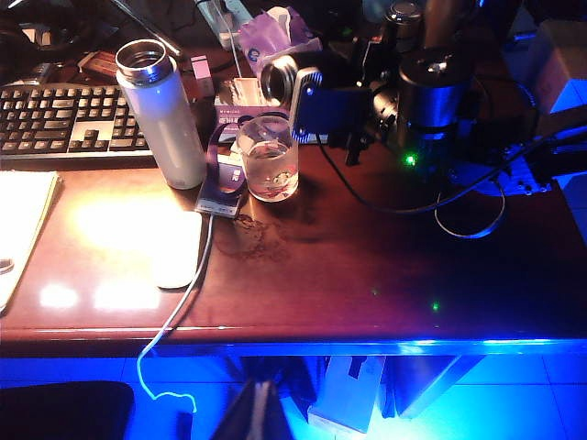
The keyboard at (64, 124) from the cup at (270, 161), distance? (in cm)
35.4 cm

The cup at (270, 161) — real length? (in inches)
4.6 in

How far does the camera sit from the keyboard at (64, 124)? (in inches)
25.1 in

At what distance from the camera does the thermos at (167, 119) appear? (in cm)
49.1 cm

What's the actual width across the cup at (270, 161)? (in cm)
7.1 cm

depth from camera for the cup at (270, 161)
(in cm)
51.1 cm

